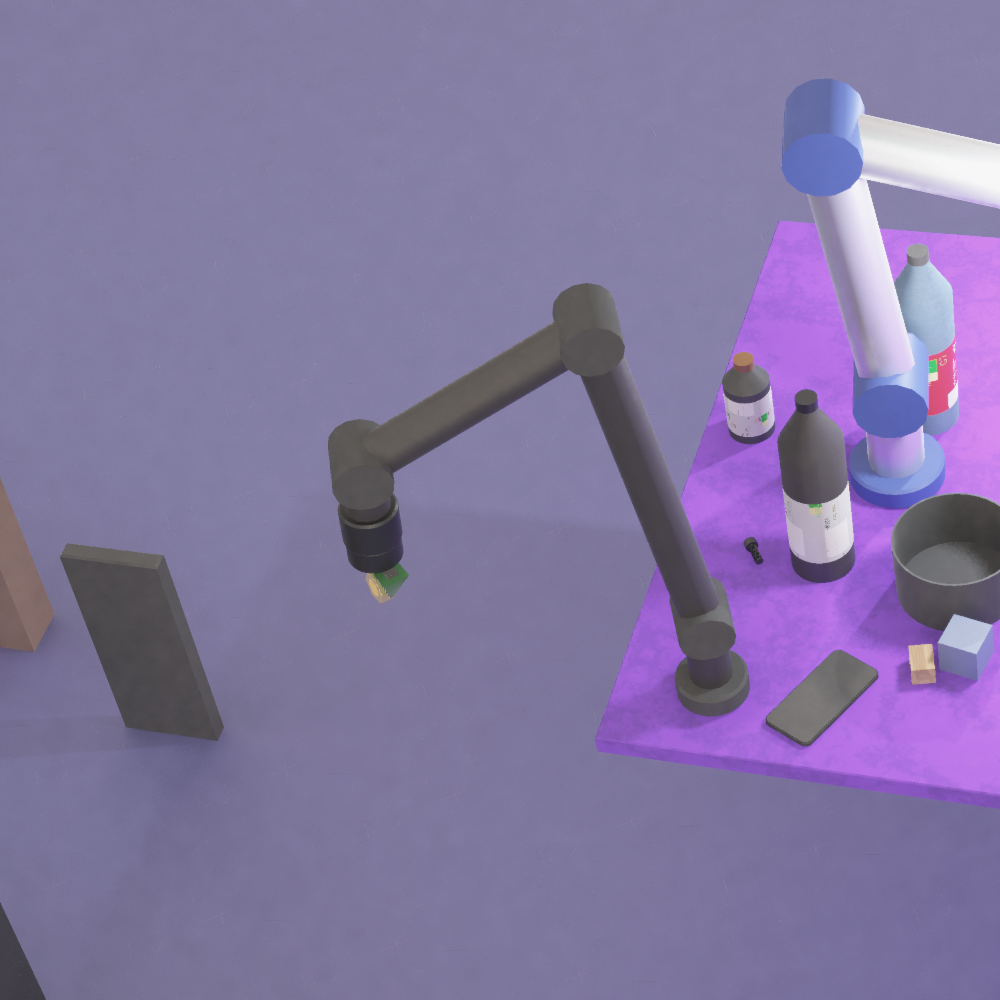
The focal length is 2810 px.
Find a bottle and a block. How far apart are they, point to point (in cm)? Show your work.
Bottle: at (748, 400), depth ≈ 398.7 cm
Block: at (965, 647), depth ≈ 365.1 cm
Difference in the image plane ≈ 41.8 cm
Depth difference = 398.7 − 365.1 = 33.6 cm
Distance = √(difference in the image plane² + depth difference²) = √(41.8² + 33.6²) = 53.6 cm
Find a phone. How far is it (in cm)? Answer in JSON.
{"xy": [821, 697], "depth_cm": 369.0}
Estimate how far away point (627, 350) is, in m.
5.58
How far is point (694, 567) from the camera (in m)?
3.54
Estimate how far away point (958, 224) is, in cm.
569.3
